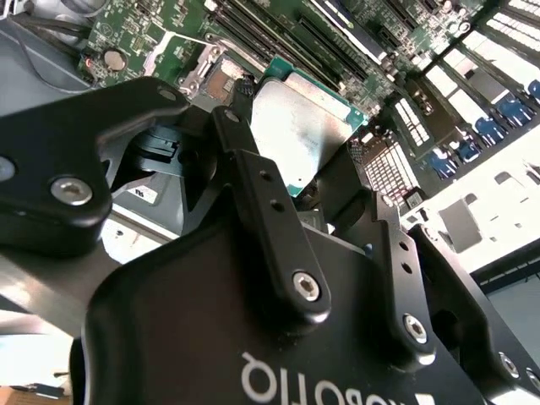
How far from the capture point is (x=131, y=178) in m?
0.110

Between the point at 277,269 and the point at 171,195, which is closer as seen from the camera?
the point at 277,269

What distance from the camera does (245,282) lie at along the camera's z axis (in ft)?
0.240

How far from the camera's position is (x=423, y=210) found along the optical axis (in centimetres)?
26.3

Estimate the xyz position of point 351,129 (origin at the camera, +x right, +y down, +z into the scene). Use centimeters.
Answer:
(3.7, -3.3, 15.1)

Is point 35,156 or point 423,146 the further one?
point 423,146

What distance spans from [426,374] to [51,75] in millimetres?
399

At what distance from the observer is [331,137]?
15.1cm

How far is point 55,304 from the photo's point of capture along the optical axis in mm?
62

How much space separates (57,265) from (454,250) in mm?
363

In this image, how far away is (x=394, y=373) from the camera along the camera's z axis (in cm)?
7.3

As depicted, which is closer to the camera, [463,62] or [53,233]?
[53,233]

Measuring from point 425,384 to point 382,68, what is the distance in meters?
0.262

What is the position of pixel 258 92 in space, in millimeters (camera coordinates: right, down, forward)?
(-5, -45, 137)

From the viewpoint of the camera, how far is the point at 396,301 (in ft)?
0.264

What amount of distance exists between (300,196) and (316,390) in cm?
36.9

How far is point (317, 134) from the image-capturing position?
0.489ft
